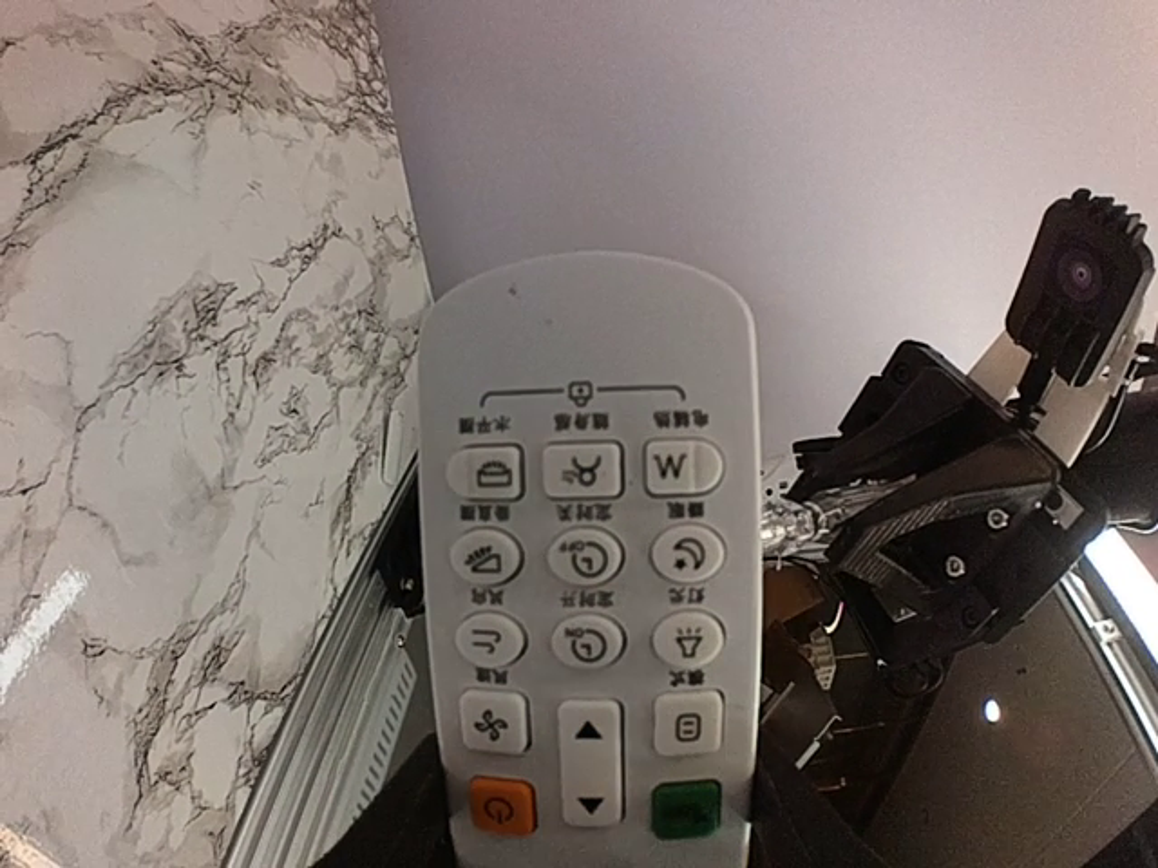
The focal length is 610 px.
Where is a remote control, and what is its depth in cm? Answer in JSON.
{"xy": [588, 471], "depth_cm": 7.6}
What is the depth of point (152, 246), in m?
0.226
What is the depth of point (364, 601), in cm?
41.7
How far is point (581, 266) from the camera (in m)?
0.078
